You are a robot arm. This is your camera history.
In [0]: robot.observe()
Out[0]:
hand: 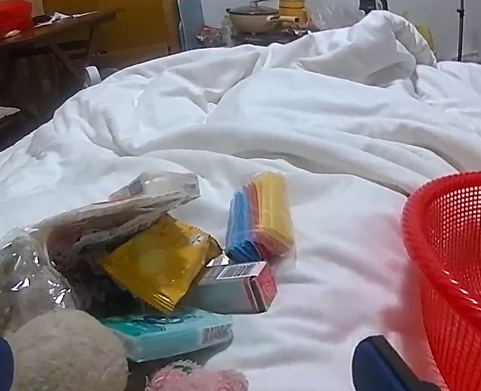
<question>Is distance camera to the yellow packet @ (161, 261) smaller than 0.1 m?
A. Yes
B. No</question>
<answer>B</answer>
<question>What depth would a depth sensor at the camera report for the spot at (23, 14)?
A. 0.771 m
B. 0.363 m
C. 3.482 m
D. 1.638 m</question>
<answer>D</answer>
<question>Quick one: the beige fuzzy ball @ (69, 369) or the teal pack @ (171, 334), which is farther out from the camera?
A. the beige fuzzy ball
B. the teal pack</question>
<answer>B</answer>
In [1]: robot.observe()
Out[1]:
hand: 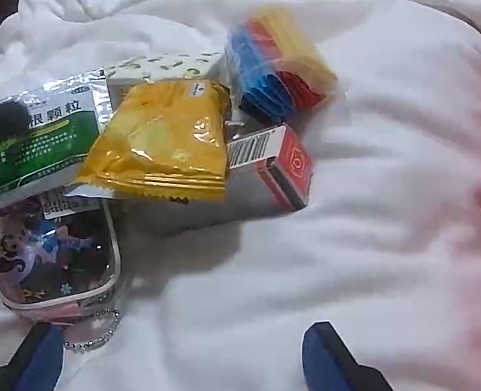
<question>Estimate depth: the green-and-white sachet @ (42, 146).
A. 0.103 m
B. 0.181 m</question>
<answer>B</answer>
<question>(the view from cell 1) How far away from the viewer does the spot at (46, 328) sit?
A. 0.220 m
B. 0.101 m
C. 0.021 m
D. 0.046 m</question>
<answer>B</answer>
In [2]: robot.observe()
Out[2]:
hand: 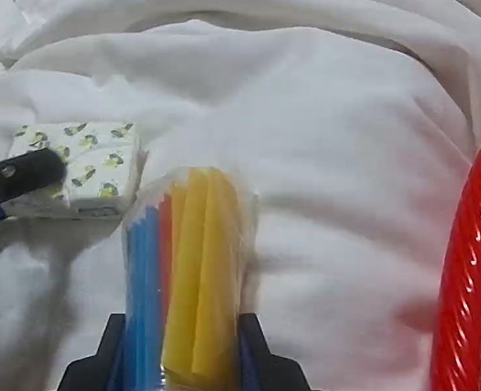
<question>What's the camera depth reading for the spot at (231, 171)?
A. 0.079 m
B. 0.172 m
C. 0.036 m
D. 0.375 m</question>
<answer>B</answer>
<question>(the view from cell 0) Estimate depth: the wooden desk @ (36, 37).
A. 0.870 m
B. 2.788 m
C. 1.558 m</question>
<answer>C</answer>
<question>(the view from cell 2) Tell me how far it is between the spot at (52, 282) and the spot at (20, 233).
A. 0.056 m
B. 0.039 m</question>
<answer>B</answer>
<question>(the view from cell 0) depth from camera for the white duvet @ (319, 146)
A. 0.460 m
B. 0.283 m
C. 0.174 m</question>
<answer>A</answer>
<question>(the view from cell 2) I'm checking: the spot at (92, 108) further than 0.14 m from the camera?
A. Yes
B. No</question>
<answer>A</answer>
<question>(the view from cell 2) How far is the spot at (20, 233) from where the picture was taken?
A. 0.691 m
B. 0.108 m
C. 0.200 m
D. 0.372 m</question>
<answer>C</answer>
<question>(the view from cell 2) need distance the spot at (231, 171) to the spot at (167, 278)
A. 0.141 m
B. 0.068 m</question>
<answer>B</answer>
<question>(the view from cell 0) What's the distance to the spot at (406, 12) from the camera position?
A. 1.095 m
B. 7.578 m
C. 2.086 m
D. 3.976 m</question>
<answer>C</answer>
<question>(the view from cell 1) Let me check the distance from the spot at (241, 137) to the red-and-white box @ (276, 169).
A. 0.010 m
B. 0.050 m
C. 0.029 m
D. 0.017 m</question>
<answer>C</answer>
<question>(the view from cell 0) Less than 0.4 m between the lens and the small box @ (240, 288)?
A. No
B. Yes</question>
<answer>B</answer>
